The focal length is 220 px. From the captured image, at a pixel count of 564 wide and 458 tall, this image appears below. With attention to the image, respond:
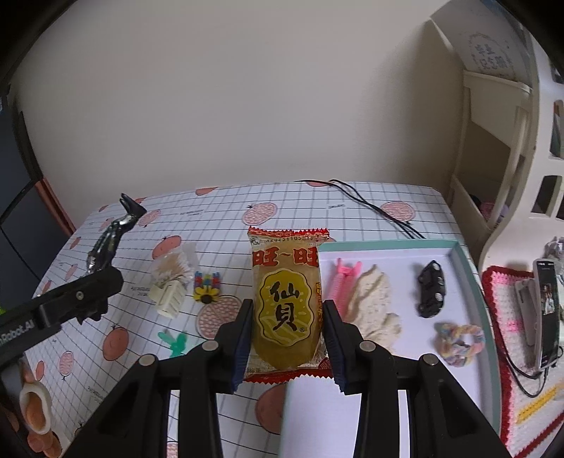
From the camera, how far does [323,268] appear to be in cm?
29.1

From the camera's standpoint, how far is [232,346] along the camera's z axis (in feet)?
0.26

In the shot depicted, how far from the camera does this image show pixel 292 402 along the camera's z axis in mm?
181

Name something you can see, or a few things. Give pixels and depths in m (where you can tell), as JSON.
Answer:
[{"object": "snack", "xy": [286, 307], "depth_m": 0.108}, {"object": "tabletop", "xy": [226, 211], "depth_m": 0.437}, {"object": "crocheted mat", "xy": [508, 317]}]

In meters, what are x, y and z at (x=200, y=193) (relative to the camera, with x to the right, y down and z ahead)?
(-0.220, -0.142, 0.517)

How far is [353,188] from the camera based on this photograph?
0.40 m

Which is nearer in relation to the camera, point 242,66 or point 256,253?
point 256,253

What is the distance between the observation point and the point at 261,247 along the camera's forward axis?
0.13 m

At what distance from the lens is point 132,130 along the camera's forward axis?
49.4 centimetres

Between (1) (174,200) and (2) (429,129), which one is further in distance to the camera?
(1) (174,200)

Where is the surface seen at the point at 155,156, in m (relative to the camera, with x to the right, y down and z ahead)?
(-0.420, -0.296, 0.559)

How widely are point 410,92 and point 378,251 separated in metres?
0.36

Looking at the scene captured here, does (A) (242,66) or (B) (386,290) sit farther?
(A) (242,66)

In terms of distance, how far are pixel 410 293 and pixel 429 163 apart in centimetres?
37.3

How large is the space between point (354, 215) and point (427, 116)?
0.31 meters

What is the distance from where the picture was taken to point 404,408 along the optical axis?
15.0 cm

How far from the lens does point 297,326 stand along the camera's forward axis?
0.10 metres

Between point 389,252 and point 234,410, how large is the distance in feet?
0.91
